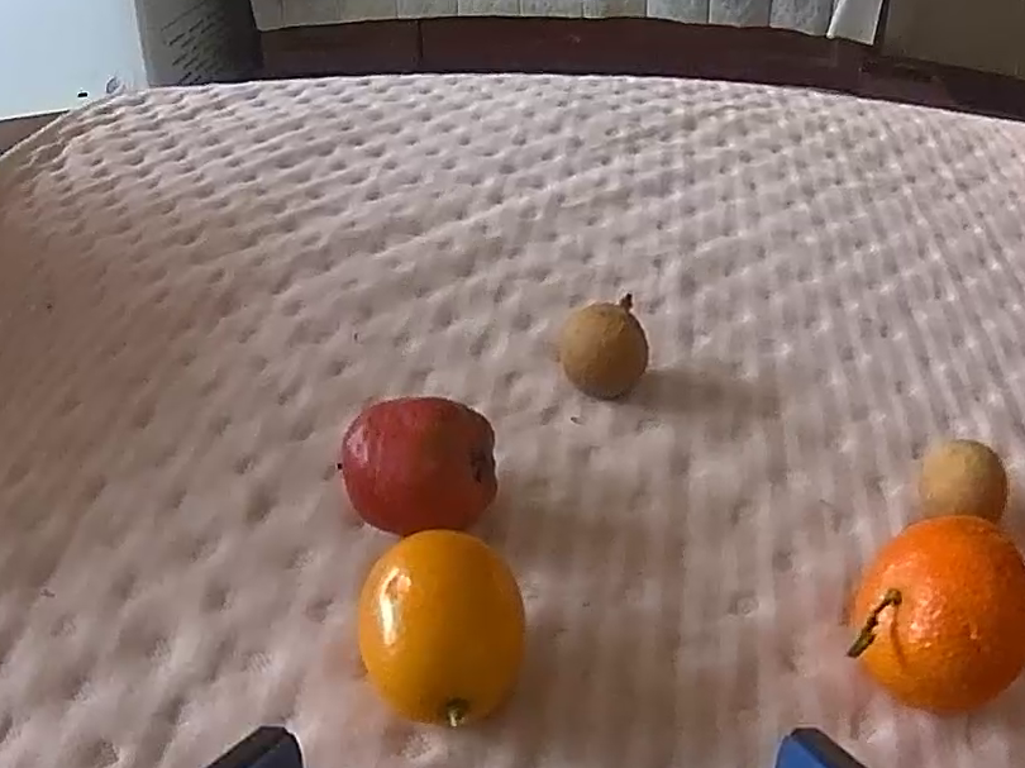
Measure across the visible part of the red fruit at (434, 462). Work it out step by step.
Actual size ≈ 3.5 cm
Edge pixels: (339, 472), (495, 457)
Size in the image = √((495 − 339)² + (472 − 457)²) = 157 px
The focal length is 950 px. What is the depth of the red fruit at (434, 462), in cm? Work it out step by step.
Depth = focal length × actual size / size in the image = 950 × 3.5 / 157 = 21.2 cm
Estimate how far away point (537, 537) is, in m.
0.221
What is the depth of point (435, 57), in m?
1.633
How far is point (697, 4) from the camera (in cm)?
150.1
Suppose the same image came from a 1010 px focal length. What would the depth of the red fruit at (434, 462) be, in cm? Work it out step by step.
Depth = focal length × actual size / size in the image = 1010 × 3.5 / 157 = 22.5 cm
